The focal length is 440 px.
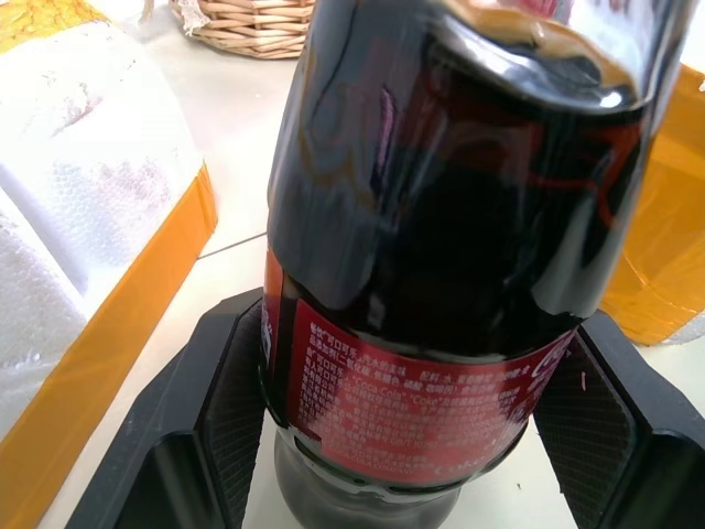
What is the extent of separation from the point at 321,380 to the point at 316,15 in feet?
0.17

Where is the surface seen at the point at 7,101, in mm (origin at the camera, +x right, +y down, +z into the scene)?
(-84, -41, 104)

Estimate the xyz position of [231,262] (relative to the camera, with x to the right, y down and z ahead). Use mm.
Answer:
(-51, -2, 183)

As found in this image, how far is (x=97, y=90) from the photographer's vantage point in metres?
0.13

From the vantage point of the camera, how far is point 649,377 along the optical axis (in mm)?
63

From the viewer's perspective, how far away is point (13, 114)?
105mm

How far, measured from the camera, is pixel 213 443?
61 mm

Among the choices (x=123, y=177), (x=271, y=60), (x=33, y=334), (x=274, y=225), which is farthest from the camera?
(x=271, y=60)

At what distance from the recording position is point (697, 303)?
5.64 inches

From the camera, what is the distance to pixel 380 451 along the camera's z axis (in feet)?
0.21

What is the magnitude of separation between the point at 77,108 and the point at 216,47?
0.783 ft

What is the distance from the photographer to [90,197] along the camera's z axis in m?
0.13

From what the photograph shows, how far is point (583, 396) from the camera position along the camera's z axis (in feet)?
0.22

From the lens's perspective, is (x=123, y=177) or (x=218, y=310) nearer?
(x=218, y=310)

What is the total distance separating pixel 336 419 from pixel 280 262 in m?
0.02

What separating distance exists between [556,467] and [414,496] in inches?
1.09

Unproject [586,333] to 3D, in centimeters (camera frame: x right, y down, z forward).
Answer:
(3.9, 1.1, 7.1)

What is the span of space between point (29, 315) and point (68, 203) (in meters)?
0.03

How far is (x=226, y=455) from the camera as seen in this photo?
65 mm

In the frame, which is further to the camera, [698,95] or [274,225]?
[698,95]

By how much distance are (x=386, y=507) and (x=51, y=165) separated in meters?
0.12

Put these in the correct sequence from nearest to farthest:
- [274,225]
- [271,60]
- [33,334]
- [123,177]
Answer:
[274,225] < [33,334] < [123,177] < [271,60]

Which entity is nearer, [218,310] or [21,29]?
[218,310]
